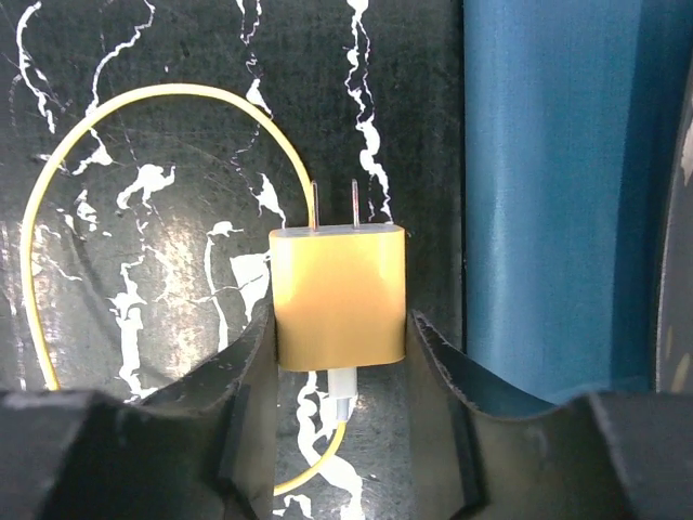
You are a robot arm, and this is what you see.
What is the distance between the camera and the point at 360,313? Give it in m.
0.128 meters
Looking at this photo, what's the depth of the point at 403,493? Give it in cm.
17.4 centimeters
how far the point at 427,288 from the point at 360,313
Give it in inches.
1.6 inches
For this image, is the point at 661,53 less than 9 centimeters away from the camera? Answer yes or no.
no
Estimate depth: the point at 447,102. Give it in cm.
14.5 centimeters
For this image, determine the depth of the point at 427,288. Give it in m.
0.157 meters
